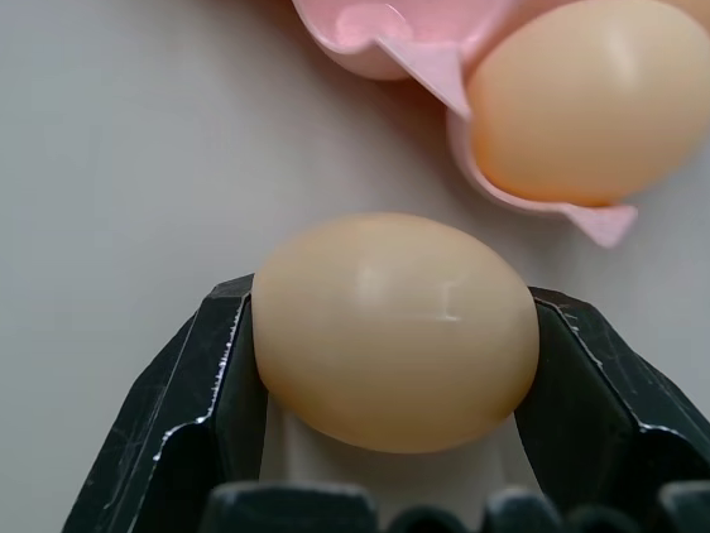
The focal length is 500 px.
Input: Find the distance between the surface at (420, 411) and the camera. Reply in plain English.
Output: The surface at (420, 411) sits 2.8 in from the camera.
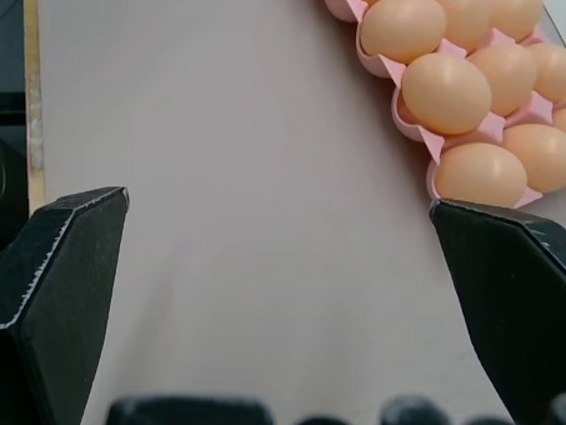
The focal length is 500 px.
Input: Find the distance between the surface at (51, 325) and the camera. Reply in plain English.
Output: The surface at (51, 325) sits 2.5 in from the camera.
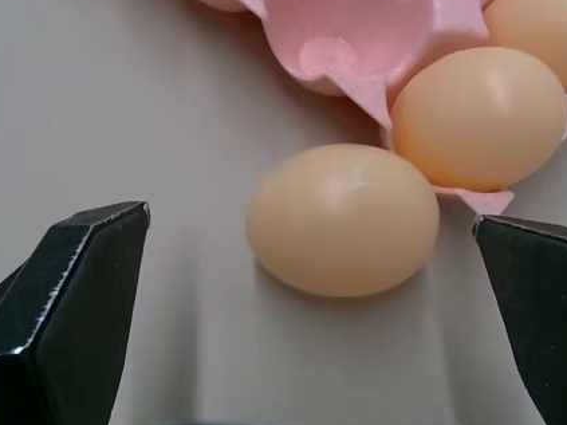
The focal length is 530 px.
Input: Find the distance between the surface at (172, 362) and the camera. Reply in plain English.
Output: The surface at (172, 362) sits 5.0 in from the camera.
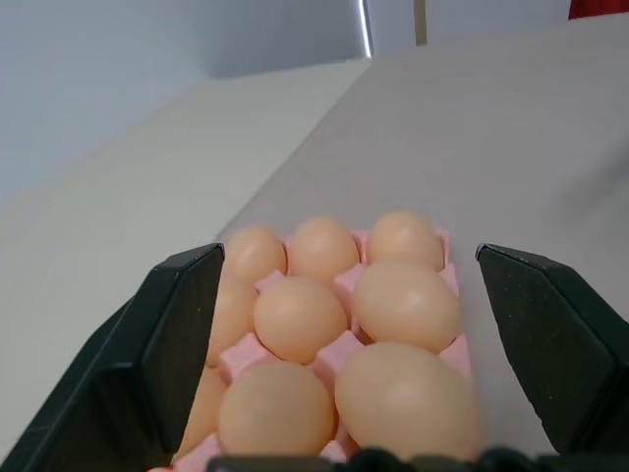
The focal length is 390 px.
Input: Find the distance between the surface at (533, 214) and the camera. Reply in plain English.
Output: The surface at (533, 214) sits 9.6 in from the camera.
